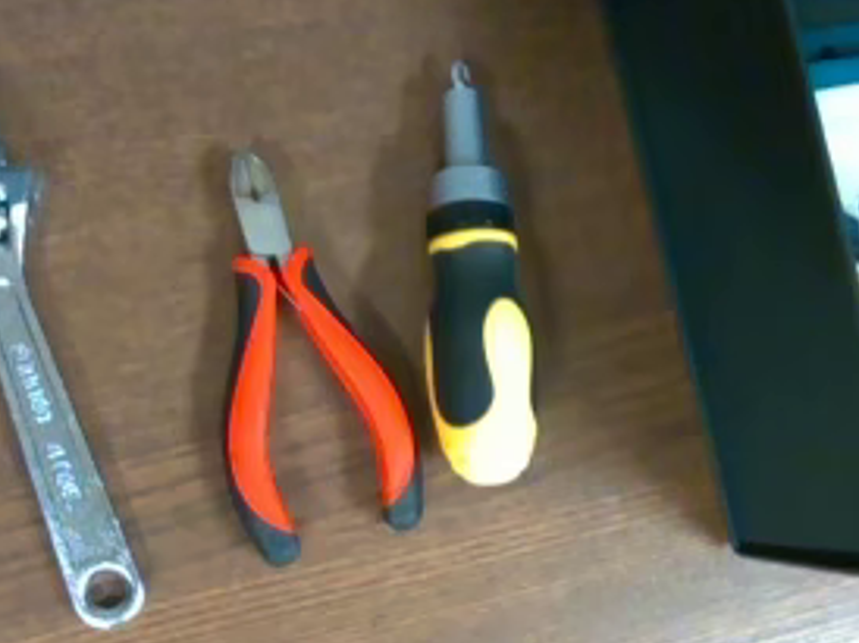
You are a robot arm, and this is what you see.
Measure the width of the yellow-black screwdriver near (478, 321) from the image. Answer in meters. I'd estimate 0.02 meters.
